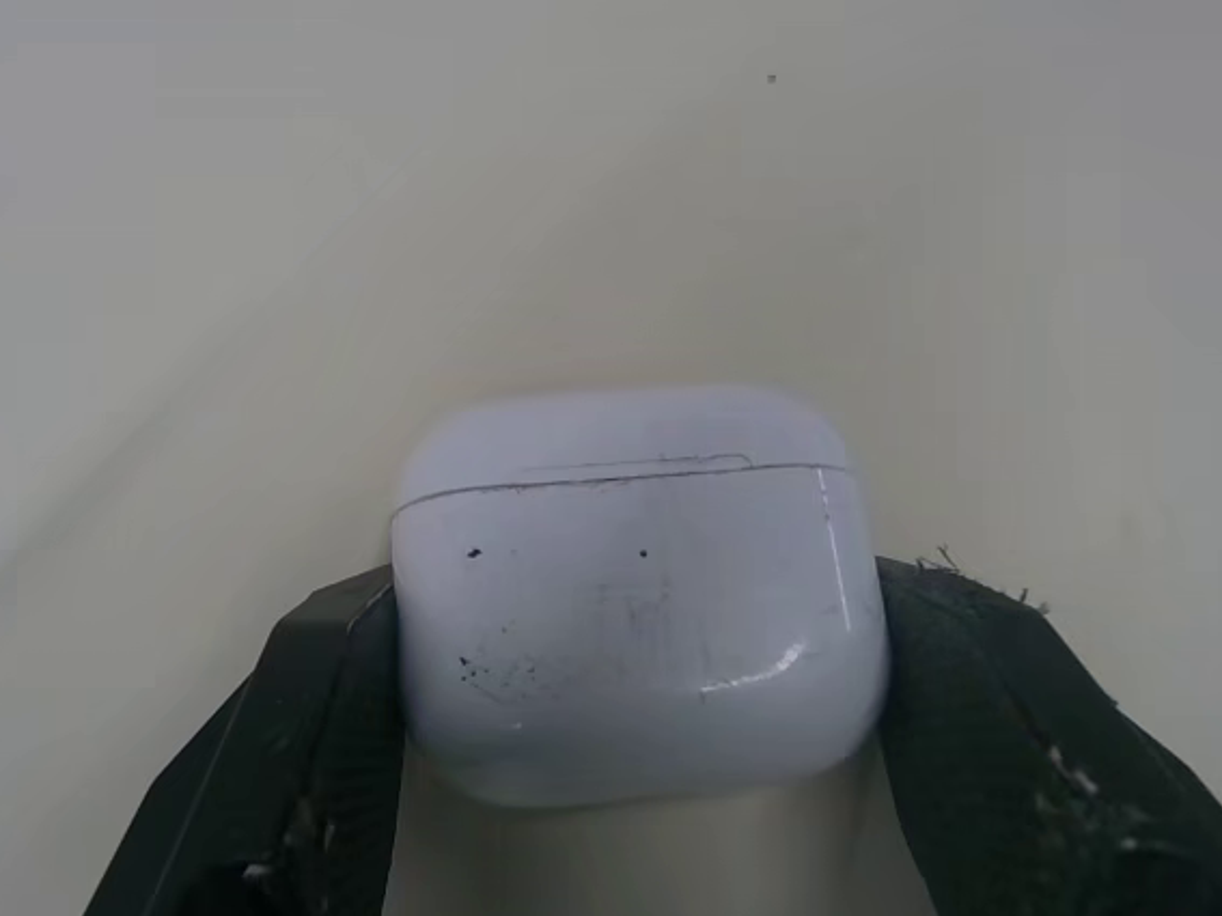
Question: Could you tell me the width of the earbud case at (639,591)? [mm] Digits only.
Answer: 48

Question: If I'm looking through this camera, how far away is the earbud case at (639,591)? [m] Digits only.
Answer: 0.08

